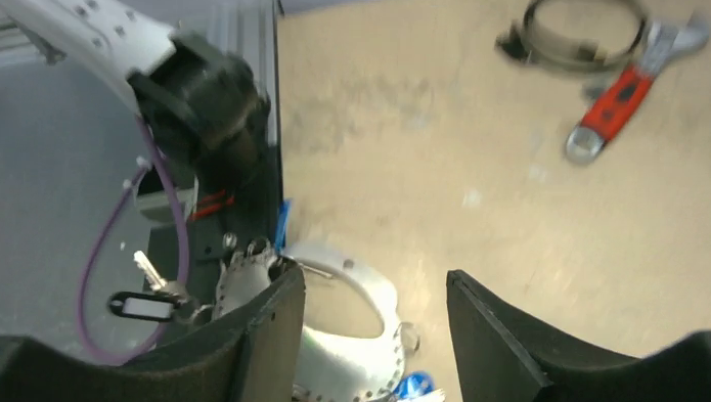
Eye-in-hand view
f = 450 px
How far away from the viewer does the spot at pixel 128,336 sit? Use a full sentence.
From the lens, the spot at pixel 128,336 is about 39.0 centimetres away.
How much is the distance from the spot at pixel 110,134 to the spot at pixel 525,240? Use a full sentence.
A straight line from the spot at pixel 110,134 to the spot at pixel 525,240 would be 46.8 centimetres long.
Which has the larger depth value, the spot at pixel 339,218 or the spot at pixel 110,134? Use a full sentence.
For the spot at pixel 339,218 versus the spot at pixel 110,134, the deeper object is the spot at pixel 110,134.
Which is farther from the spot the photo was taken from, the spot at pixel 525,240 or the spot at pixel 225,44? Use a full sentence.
Depth comparison of the spot at pixel 525,240 and the spot at pixel 225,44: the farther is the spot at pixel 225,44.
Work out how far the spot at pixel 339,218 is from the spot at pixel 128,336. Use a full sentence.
The vector from the spot at pixel 339,218 to the spot at pixel 128,336 has a length of 20.7 centimetres.
